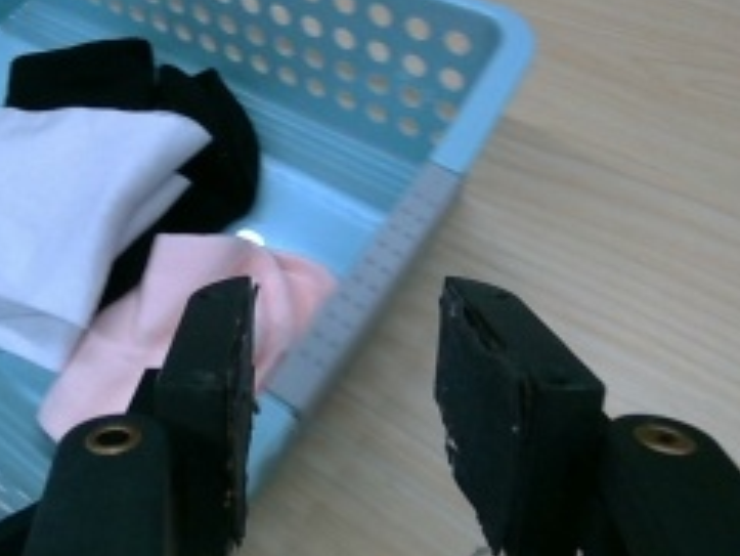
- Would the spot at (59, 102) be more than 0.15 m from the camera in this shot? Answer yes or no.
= yes
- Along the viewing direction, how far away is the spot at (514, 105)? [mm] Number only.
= 308
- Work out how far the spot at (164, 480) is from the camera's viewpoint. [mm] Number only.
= 61
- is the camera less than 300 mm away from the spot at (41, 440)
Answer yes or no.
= yes
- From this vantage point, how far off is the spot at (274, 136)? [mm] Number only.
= 297
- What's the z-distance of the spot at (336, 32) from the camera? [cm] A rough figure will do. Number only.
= 25
